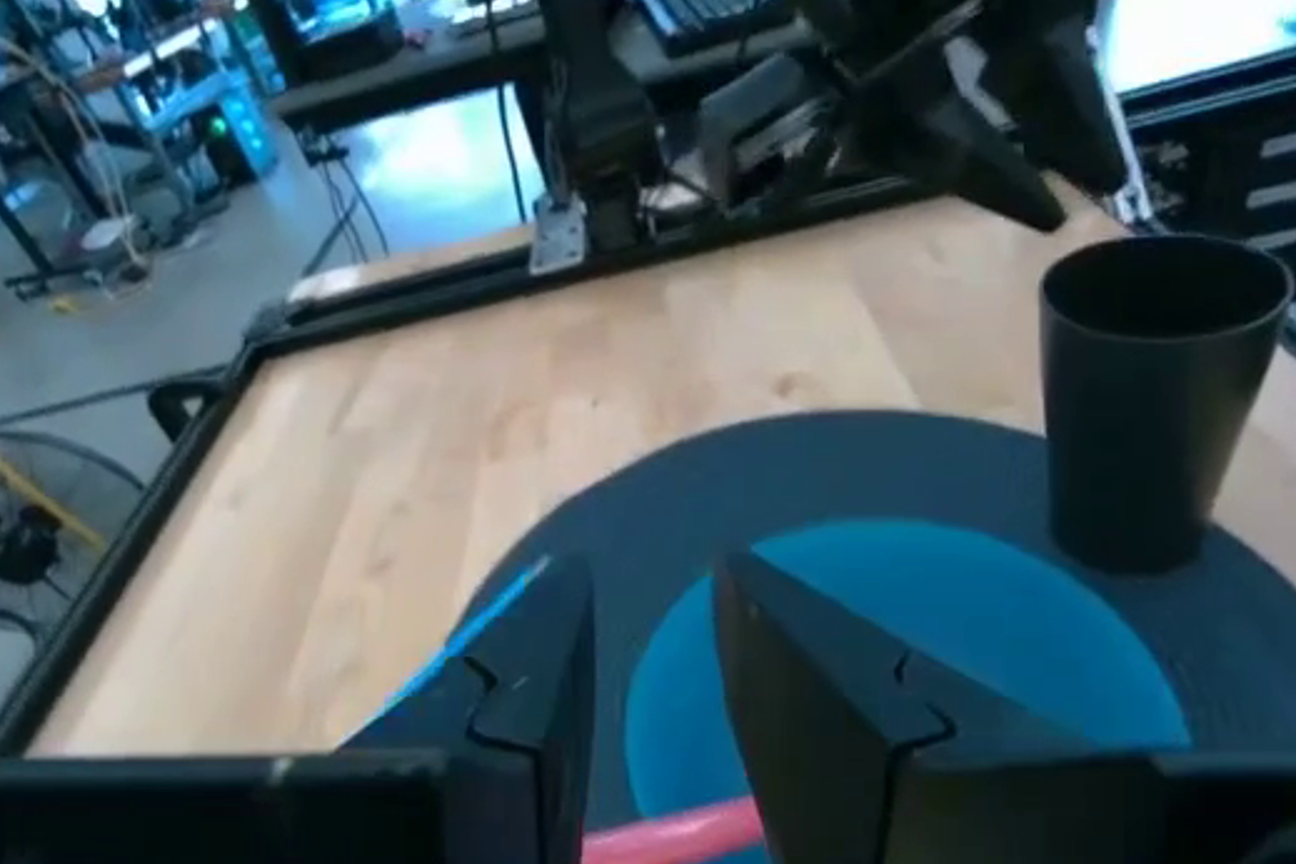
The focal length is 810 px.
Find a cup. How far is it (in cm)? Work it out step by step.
Location: (1159, 303)
Opposite edges: (1167, 235), (1167, 570)
Apparent size = 570 - 235 = 335 px
True size: about 13.9 cm
Depth = focal length * true size / apparent size = 810 * 13.9 / 335 = 33.6 cm
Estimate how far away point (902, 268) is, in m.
0.60
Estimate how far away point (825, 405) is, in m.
0.50
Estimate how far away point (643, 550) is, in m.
0.44
